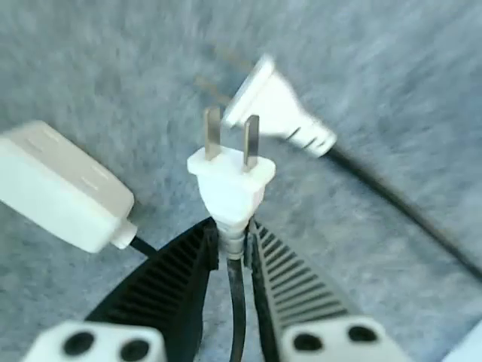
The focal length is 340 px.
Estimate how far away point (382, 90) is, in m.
0.127
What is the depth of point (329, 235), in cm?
15.8
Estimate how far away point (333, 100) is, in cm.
12.9
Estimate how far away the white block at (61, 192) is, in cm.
13.2
